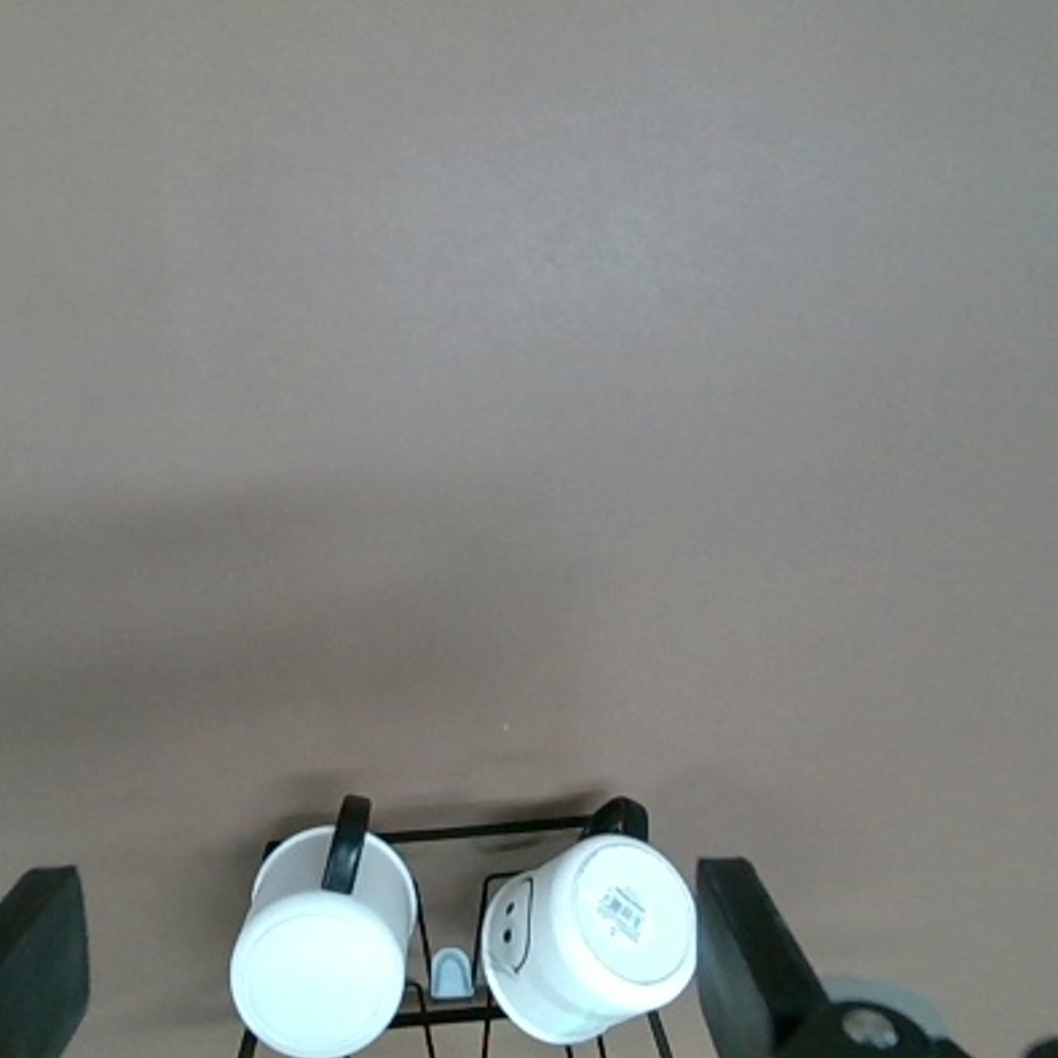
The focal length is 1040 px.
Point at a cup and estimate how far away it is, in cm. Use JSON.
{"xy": [322, 946], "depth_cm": 51.9}
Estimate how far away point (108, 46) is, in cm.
57.7
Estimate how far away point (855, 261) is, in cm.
60.8
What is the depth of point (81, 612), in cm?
62.9
